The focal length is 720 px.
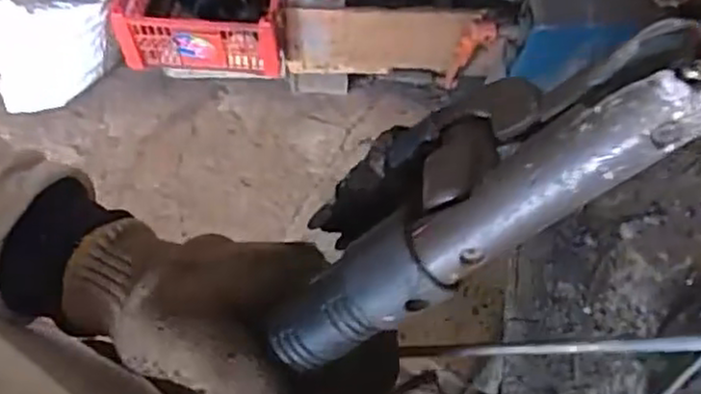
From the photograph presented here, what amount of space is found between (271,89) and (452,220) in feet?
4.562

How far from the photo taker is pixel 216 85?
63.13 inches

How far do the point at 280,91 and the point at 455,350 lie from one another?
134.3cm

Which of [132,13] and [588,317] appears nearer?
[588,317]

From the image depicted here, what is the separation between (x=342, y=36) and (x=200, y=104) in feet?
1.203

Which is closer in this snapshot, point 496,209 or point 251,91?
point 496,209

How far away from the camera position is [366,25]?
140.9 centimetres

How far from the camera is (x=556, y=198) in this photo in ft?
0.738

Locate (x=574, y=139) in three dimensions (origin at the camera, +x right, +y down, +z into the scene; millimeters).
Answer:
(67, -17, 216)

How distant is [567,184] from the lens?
0.725ft

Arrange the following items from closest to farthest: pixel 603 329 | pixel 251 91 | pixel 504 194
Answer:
pixel 504 194
pixel 603 329
pixel 251 91

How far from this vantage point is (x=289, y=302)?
0.287 metres

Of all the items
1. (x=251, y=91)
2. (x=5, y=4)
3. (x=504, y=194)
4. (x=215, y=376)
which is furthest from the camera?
(x=251, y=91)

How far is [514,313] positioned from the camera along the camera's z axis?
17.43 inches

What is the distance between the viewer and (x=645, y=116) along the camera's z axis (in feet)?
0.669

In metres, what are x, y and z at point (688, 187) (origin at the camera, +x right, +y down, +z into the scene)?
(0.226, -0.006, 0.485)

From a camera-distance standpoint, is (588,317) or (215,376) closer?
(215,376)

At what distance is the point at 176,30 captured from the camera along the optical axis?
1.389 m

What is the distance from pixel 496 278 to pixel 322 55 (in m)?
1.103

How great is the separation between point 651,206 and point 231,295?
1.013 ft

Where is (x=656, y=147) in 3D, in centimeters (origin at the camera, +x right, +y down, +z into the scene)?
(8.8, -1.4, 20.8)

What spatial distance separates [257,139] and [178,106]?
189mm

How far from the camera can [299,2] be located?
1395 mm
